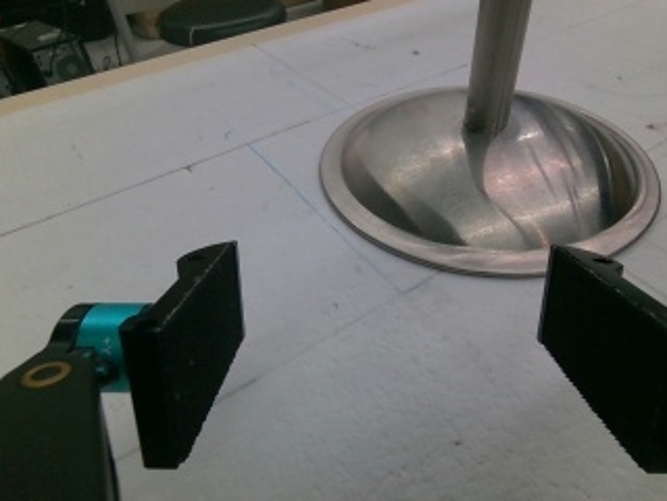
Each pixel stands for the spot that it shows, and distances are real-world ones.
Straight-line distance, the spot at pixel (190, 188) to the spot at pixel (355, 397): 13.1 centimetres.
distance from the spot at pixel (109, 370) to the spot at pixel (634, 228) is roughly 18.0 centimetres
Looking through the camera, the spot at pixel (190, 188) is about 21.3 centimetres away.
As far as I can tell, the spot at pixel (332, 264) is 17.1 centimetres from the camera.
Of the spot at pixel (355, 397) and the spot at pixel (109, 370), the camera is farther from the spot at pixel (355, 397).
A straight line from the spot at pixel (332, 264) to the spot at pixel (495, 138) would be 10.6 centimetres long.
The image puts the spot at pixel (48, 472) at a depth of 4.8 centimetres.
